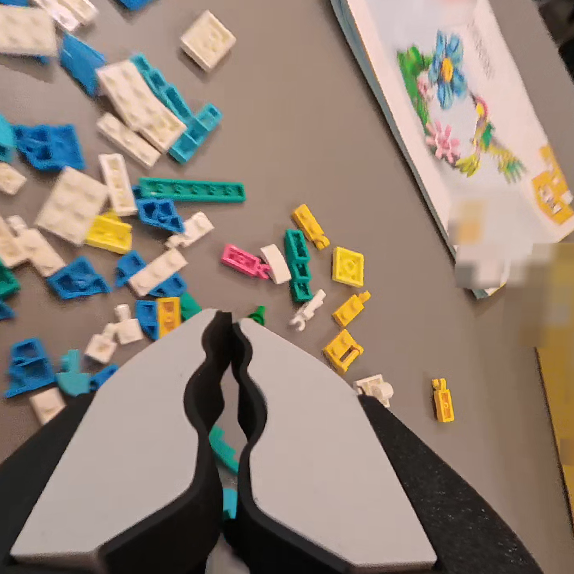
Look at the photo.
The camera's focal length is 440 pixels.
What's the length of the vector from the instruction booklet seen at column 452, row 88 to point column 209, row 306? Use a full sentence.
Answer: The 3D distance between the instruction booklet seen at column 452, row 88 and point column 209, row 306 comes to 22.0 cm.
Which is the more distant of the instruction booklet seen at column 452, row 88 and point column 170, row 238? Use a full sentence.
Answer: Measured from the camera, the farther of the instruction booklet seen at column 452, row 88 and point column 170, row 238 is the instruction booklet seen at column 452, row 88.
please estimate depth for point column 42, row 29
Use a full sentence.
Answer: From the viewpoint of this photo, point column 42, row 29 is 16.7 cm away.
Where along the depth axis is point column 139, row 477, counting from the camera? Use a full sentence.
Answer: The photo places point column 139, row 477 at a depth of 6.8 cm.
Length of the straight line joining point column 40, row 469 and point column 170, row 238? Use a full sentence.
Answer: The distance of point column 40, row 469 from point column 170, row 238 is about 12.2 cm.
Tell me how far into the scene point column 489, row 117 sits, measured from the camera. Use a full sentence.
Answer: In camera coordinates, point column 489, row 117 has a depth of 32.1 cm.
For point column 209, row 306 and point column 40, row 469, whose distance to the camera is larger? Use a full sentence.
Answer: Comparing point column 40, row 469 and point column 209, row 306, the more distant object is point column 209, row 306.
